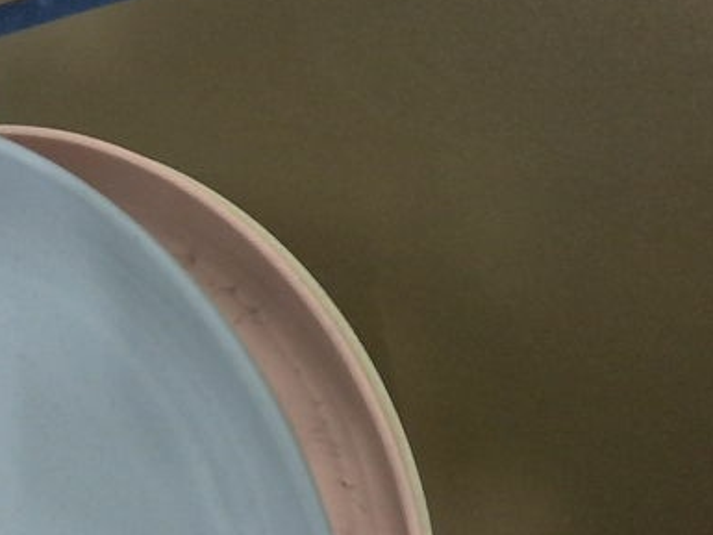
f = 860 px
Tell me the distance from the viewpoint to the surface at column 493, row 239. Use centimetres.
The z-distance from the camera to the surface at column 493, row 239 is 21.9 centimetres.
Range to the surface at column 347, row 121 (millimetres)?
The estimated depth of the surface at column 347, row 121 from the camera is 229 millimetres.
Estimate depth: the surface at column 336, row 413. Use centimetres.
The camera sees the surface at column 336, row 413 at a depth of 20.2 centimetres.
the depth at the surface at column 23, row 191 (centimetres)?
The surface at column 23, row 191 lies at roughly 16.8 centimetres from the camera.
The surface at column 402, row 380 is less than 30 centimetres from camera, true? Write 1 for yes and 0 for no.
1
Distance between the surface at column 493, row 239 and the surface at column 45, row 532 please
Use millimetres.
Measured in 3D, the distance from the surface at column 493, row 239 to the surface at column 45, row 532 is 127 millimetres.
